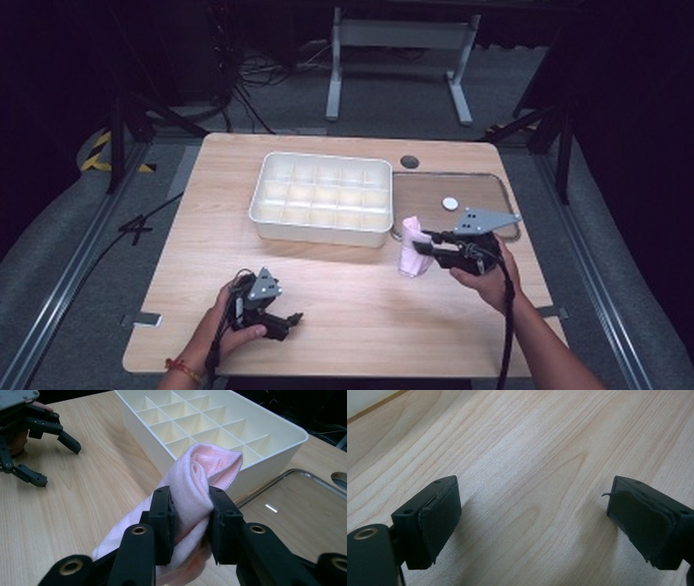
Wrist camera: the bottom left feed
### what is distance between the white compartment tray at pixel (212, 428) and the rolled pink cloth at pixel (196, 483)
Approximately 24.3cm

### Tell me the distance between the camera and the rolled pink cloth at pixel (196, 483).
Approximately 9.0cm

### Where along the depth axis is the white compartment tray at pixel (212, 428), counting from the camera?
Approximately 30.5cm

